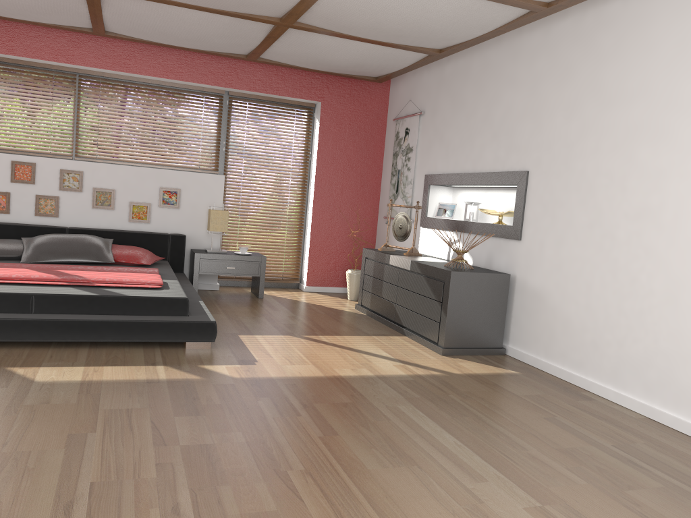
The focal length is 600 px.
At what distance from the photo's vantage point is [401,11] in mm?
4008

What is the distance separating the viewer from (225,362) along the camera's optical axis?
3608mm

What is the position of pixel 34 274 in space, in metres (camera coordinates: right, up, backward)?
(-2.07, -0.11, -3.99)

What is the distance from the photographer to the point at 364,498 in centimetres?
208

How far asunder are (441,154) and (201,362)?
3131 millimetres

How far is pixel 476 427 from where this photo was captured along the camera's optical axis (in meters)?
2.87

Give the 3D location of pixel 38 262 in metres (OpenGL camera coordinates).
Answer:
(-2.50, -0.02, -4.89)

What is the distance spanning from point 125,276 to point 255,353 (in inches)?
47.0

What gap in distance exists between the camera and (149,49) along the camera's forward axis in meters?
5.89

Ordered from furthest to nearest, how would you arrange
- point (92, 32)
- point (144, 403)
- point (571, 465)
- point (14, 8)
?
point (92, 32) > point (14, 8) > point (144, 403) > point (571, 465)

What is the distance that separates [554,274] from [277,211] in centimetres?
347

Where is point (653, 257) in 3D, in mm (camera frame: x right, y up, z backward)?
(1702, 9, -3307)

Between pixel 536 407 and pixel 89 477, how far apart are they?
2270 mm

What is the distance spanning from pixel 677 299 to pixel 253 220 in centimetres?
450

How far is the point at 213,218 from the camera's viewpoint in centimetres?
590

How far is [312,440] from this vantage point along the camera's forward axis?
100 inches

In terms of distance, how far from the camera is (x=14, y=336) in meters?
3.47

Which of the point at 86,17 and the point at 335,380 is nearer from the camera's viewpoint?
the point at 335,380

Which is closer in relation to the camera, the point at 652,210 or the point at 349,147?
the point at 652,210

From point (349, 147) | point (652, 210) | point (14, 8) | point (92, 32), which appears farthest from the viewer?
point (349, 147)

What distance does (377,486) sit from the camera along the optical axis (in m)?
2.18

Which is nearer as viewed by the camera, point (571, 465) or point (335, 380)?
point (571, 465)

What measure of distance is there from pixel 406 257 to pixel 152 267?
2.24 metres
